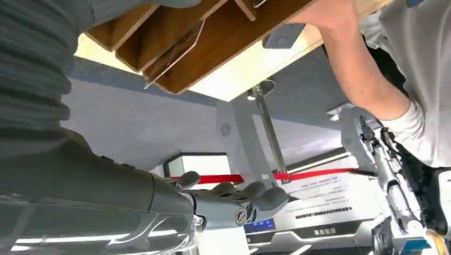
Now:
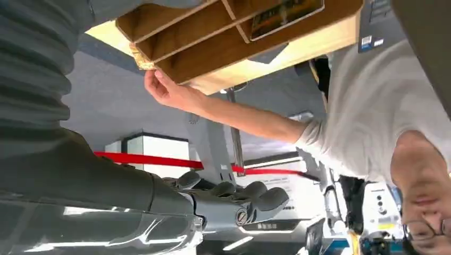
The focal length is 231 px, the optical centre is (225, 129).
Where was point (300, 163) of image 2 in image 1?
[349, 159]
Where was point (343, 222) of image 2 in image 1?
[418, 221]
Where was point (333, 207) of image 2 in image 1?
[401, 205]
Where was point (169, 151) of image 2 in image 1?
[210, 166]
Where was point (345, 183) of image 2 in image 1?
[411, 174]
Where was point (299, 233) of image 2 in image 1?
[363, 236]
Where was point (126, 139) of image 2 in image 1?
[167, 162]
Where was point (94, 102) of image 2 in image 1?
[131, 131]
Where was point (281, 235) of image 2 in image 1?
[342, 240]
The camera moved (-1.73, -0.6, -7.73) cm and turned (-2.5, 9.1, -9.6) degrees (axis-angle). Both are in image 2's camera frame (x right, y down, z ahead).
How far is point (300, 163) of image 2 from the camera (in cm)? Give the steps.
In image 1: (349, 159)
Lens distortion: small
Corrected for the turn = (349, 159) rotated by (2.5, -9.1, 9.6) degrees = (299, 163)
Parallax in x = 299 - 300 = -1 px, too small to triangulate
Depth ~ 726.2 cm
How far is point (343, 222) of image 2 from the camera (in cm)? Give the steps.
In image 1: (418, 221)
Lens distortion: small
Corrected for the turn = (418, 221) rotated by (2.5, -9.1, 9.6) degrees = (346, 225)
Parallax in x = 346 - 343 = 3 px, too small to triangulate
Depth ~ 170.2 cm
